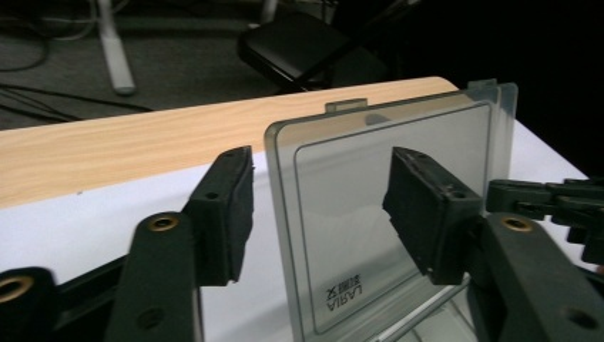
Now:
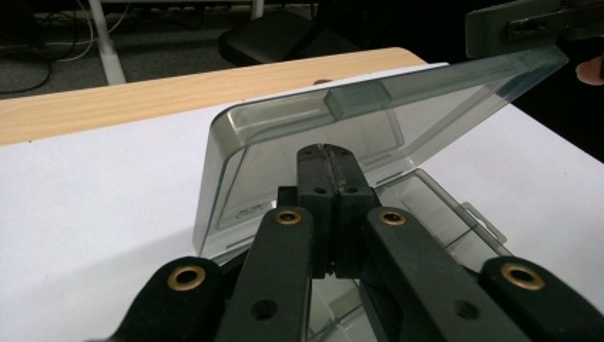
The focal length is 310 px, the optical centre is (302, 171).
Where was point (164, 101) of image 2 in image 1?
[212, 135]
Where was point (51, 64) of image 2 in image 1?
[47, 42]
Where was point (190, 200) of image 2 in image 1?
[262, 276]
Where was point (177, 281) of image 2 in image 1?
on the gripper
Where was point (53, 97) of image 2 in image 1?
[90, 125]
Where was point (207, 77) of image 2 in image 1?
[254, 105]
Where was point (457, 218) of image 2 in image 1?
hidden
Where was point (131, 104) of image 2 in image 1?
[177, 138]
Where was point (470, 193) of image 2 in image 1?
hidden
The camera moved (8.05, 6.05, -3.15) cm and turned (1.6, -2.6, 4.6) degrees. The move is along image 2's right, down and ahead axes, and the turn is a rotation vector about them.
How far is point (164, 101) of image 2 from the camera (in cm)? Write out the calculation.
Same point in image 1: (212, 135)
Lens distortion: small
With the camera's turn undone = (212, 135) rotated by (-1.6, 2.6, -4.6) degrees = (225, 151)
Parallax in x = 225 - 164 = 61 px
Pixels from centre = 225 - 302 = -77 px
Depth = (focal length * move right - pixels from centre * move ahead) / parallax = (310 * 8.05 - (-77) * (-3.15)) / 61 = (2495.5 - 242.55) / 61 = 2252.95 / 61 = 36.9 cm
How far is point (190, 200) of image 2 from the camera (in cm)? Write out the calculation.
Same point in image 1: (262, 276)
Lens distortion: small
With the camera's turn undone = (262, 276) rotated by (-1.6, 2.6, -4.6) degrees = (285, 288)
Parallax in x = 285 - 190 = 95 px
Pixels from centre = 285 - 302 = -17 px
Depth = (focal length * move right - pixels from centre * move ahead) / parallax = (310 * 8.05 - (-17) * (-3.15)) / 95 = (2495.5 - 53.55) / 95 = 2441.95 / 95 = 25.7 cm
